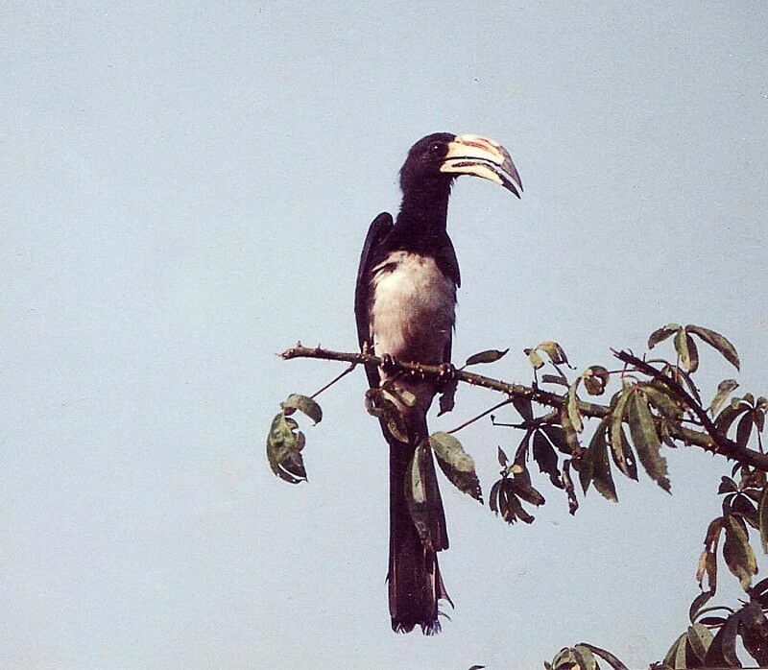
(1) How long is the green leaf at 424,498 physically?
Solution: 13 centimetres
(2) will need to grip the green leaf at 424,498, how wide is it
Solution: 4 centimetres
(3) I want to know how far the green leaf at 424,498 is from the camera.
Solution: 184 centimetres
